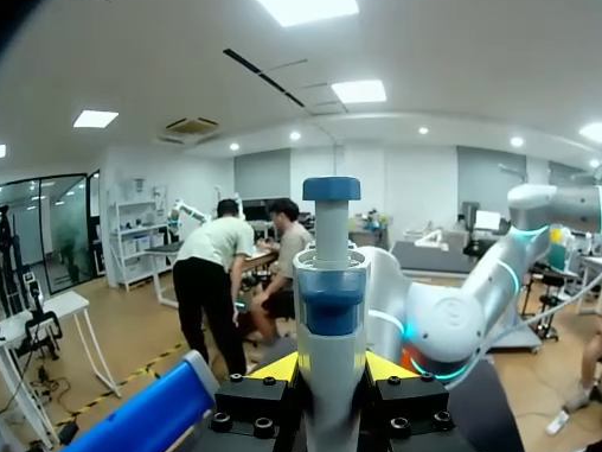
<question>Find the distance between the pipette at 332,355 and the surface at 185,157. Measure in meters. Number only.</question>
<answer>5.86</answer>
<question>The pipette at 332,355 is how far from the camera in meters? Number only.</question>
<answer>0.09</answer>
<question>Which object lies further away from the lens, the surface at 391,172 or the surface at 526,329?</question>
<answer>surface at 391,172</answer>
<question>Please tell me whether the surface at 478,210 or the surface at 185,157 is farther from the camera.</question>
<answer>surface at 185,157</answer>
<question>How far does the camera sit from the surface at 491,211 in meters? Number only.</question>
<answer>4.24</answer>
<question>If you measured from the camera, would the surface at 429,138 or the surface at 498,115 be closer?</question>
<answer>surface at 498,115</answer>
<question>The surface at 491,211 to the surface at 429,138, how far in meters? Number only.</question>
<answer>2.06</answer>
